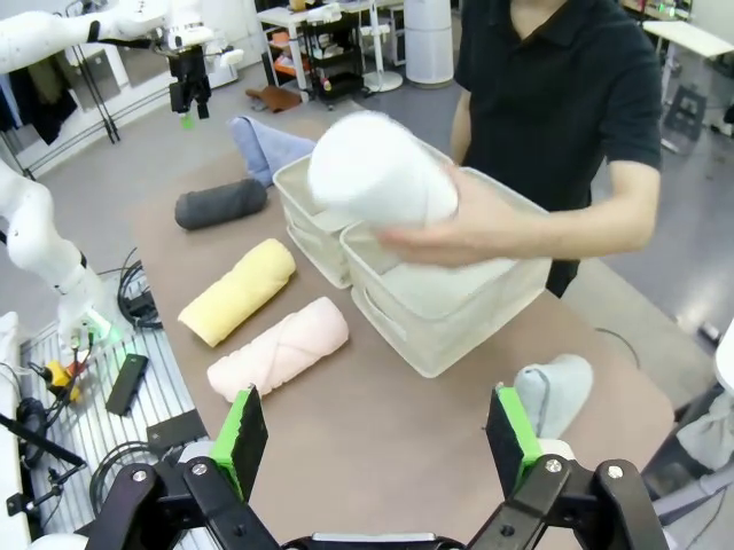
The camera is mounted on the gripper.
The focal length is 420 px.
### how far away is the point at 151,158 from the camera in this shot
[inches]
I'd estimate 114.9 in.

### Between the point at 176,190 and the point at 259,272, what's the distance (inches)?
Close to 20.1 in.

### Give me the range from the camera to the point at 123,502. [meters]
Close to 0.078 m.

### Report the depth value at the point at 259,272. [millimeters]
692 mm or so.

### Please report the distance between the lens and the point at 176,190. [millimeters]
The point at 176,190 sits about 1012 mm away.

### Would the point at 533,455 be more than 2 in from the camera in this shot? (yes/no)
Yes

